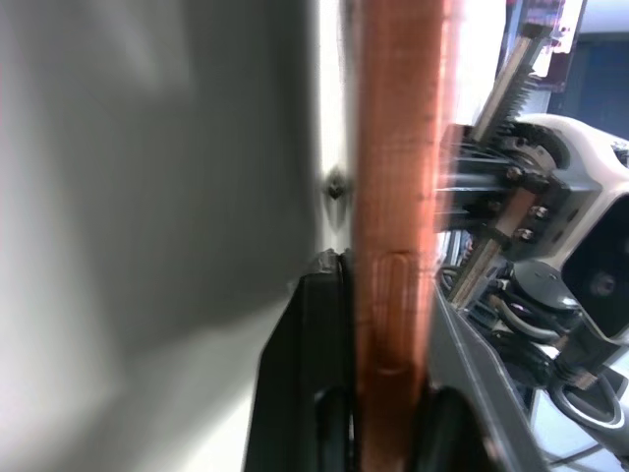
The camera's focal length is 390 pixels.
Along the camera's viewing axis, the point at (600, 154) is 133 millimetres out.
Relative to the camera, the point at (509, 71) sits at a depth of 140 millimetres.
Depth-wise, of the point at (60, 453) and the point at (615, 254), the nearer is the point at (60, 453).
When the point at (304, 334) and the point at (588, 275) are compared by distance to the camera, the closer is the point at (304, 334).
